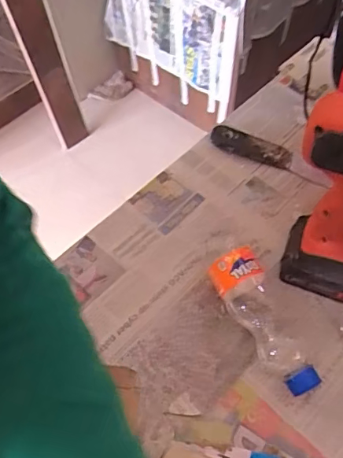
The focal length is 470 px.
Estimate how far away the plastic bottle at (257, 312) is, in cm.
46.3
